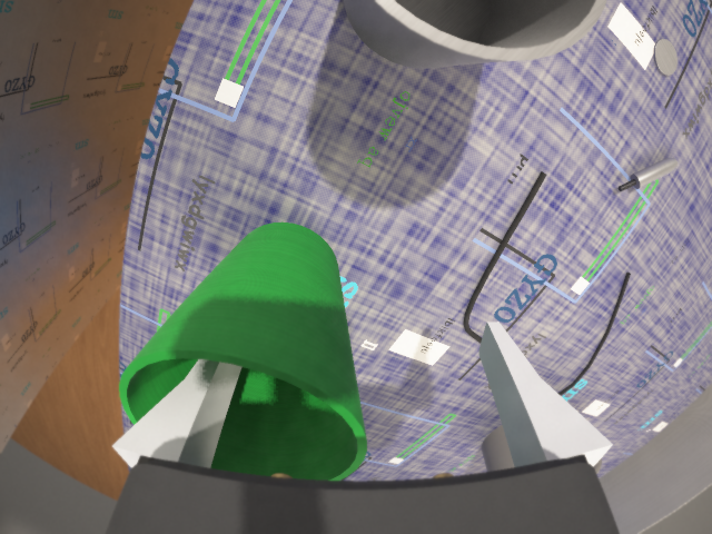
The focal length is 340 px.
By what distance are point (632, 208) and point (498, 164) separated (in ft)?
0.35

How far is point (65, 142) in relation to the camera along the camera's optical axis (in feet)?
1.07

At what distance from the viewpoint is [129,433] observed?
7.8 centimetres

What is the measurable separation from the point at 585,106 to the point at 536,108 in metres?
0.03

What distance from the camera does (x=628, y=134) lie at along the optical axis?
0.14 metres

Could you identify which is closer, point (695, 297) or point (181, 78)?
point (181, 78)

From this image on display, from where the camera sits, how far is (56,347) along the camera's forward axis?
47.5 cm

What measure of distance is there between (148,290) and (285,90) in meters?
0.15

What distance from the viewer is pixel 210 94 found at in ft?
0.46

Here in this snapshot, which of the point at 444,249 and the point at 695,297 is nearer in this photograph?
the point at 444,249

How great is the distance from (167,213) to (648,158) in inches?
11.32

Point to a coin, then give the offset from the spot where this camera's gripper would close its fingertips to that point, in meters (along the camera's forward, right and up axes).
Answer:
(665, 57), offset (-0.018, 0.178, 0.151)

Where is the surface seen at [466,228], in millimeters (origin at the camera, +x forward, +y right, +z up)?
(177, 59, 21)

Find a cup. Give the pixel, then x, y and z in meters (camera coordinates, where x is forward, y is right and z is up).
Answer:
[275, 335], at (0.090, -0.022, -0.019)

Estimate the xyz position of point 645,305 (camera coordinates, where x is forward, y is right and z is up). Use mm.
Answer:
(208, 235, -31)

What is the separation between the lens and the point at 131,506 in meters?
0.05

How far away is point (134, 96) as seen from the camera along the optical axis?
1.459ft

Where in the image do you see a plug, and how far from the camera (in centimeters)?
[650,174], 14.6 centimeters

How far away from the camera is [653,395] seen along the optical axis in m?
0.28

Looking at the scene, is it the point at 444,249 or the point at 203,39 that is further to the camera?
the point at 444,249
